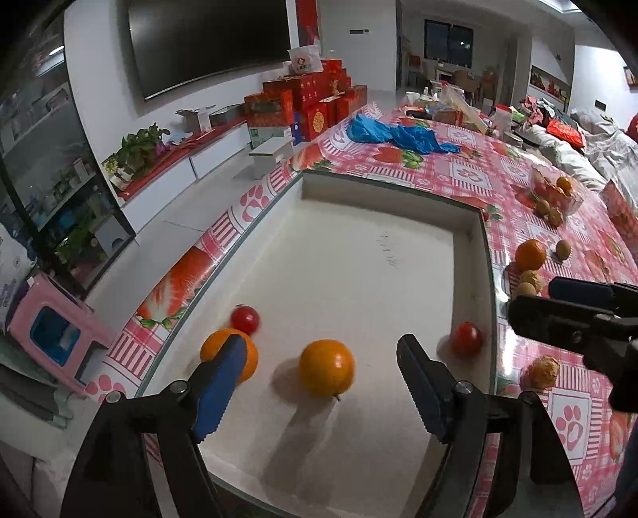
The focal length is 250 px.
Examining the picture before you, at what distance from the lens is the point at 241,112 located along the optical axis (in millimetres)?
1564

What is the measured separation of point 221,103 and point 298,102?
2.140 feet

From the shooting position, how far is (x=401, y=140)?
40.5cm

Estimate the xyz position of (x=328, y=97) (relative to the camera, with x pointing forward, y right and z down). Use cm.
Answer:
(202.4, 7.0, -177.0)

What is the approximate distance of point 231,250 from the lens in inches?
7.63

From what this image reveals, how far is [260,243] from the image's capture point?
0.751ft

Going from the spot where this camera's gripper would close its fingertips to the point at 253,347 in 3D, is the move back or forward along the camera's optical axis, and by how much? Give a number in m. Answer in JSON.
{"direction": "forward", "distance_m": 0.022}

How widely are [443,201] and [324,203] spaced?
135 mm

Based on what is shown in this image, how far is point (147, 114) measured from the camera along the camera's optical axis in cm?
104.4

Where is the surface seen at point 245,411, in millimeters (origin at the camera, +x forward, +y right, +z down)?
(141, -51, 93)

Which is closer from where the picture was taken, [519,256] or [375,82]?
[519,256]

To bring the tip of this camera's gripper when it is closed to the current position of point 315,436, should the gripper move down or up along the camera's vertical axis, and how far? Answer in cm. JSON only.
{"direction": "down", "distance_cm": 6.8}

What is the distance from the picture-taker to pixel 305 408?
0.14 m

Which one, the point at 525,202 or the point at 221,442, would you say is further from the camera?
the point at 525,202

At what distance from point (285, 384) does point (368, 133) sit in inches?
17.06

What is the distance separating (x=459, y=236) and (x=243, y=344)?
0.786 feet

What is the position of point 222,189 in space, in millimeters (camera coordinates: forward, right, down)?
(1377, -610, -515)

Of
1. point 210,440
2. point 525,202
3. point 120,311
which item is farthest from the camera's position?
point 120,311

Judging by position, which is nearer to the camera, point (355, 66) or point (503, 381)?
point (503, 381)

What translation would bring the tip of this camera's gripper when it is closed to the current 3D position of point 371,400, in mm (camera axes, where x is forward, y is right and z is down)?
(13, 33, 49)

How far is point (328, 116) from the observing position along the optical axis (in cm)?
194.6

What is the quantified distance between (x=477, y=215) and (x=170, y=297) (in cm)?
30.8

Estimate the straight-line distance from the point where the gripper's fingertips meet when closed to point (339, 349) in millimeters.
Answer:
16

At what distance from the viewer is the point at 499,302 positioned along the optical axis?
185 mm

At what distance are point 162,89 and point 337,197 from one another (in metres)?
1.62

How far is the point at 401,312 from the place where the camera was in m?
0.18

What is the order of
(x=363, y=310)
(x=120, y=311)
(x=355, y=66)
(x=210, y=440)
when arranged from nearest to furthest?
(x=210, y=440) → (x=363, y=310) → (x=120, y=311) → (x=355, y=66)
